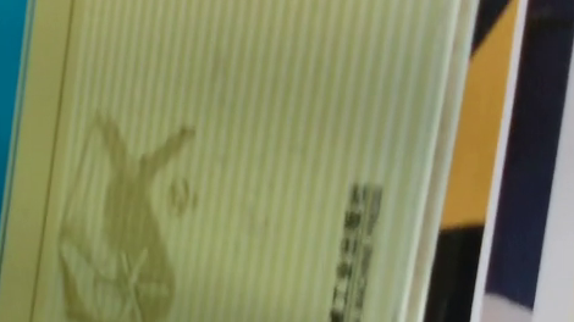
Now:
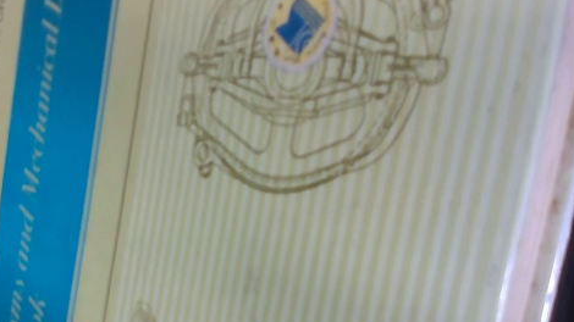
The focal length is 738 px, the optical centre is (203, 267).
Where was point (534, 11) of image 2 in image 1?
out of view
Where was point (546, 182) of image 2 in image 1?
out of view
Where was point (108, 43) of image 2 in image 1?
out of view
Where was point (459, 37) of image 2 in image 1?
out of view
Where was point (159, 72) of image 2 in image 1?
out of view
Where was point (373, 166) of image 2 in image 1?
out of view
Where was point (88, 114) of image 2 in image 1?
out of view
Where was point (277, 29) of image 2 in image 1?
out of view
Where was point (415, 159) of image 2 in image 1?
out of view
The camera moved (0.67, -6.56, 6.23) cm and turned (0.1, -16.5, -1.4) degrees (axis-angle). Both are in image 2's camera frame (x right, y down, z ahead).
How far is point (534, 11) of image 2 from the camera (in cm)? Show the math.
Same point in image 1: out of view, so can't triangulate
Depth by eye ≈ 11.4 cm
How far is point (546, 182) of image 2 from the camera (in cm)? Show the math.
Same point in image 1: out of view, so can't triangulate
Depth by eye ≈ 11.4 cm
